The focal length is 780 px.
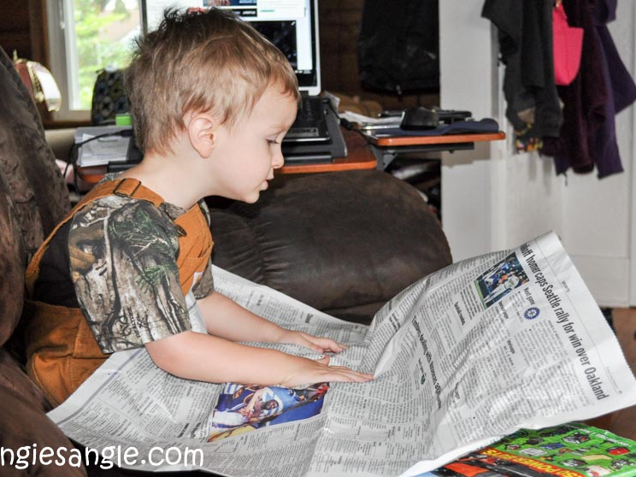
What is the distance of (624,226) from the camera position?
10.4 feet

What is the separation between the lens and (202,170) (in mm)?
1110

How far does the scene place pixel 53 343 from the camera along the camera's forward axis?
102cm

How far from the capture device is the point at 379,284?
4.36ft

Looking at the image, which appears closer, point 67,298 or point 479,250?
point 67,298

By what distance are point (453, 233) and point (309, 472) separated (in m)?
1.90

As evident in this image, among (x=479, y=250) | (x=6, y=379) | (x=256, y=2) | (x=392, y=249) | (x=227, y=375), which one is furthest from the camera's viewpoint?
(x=479, y=250)

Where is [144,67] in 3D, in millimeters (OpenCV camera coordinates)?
(-250, -246, 1124)

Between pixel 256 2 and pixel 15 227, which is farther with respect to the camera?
pixel 256 2

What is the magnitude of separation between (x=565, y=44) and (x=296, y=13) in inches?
50.4

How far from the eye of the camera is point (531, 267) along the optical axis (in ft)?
3.05

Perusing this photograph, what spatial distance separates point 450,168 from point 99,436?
74.7 inches

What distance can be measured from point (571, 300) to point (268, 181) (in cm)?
78

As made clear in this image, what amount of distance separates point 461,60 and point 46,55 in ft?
11.0

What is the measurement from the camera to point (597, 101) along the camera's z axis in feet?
9.36

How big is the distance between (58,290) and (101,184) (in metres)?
0.17

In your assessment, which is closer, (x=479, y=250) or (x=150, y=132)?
(x=150, y=132)

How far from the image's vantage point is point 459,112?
1.89 metres

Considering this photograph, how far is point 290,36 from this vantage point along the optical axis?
1891mm

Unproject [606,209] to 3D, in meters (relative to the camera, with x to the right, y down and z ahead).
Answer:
(1.19, -0.12, 3.23)

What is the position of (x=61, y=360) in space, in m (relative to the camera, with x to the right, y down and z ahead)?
(-0.33, 0.16, 1.00)

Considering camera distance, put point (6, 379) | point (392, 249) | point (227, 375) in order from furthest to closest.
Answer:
point (392, 249)
point (227, 375)
point (6, 379)

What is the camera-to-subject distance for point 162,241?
965 mm
